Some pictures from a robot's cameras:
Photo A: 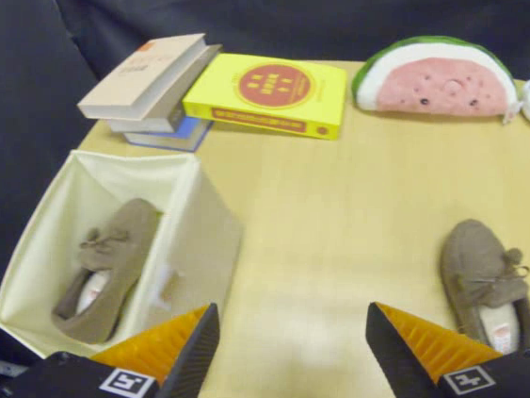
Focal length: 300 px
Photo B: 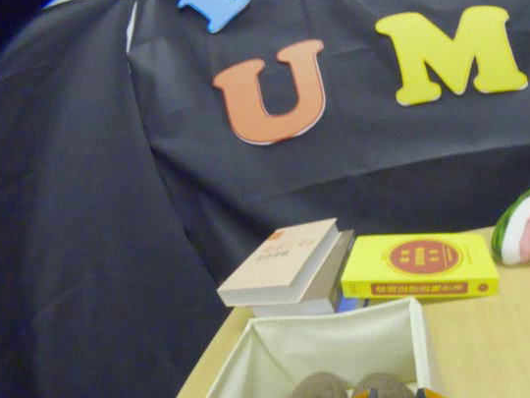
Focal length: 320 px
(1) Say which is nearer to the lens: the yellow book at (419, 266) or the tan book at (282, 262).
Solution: yellow book
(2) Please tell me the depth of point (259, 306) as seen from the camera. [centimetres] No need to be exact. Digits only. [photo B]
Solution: 52
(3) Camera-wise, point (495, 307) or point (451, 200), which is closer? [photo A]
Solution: point (495, 307)
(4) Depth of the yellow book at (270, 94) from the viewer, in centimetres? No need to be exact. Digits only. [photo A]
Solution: 48
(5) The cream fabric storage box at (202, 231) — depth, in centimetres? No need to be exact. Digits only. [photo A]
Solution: 28
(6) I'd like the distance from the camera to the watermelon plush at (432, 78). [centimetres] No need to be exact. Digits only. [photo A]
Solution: 39
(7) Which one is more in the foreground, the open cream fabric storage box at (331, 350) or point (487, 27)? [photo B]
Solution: open cream fabric storage box at (331, 350)
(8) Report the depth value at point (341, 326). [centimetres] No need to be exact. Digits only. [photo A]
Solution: 30
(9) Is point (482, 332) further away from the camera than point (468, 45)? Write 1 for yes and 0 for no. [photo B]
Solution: 0
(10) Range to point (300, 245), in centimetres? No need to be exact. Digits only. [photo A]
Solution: 37
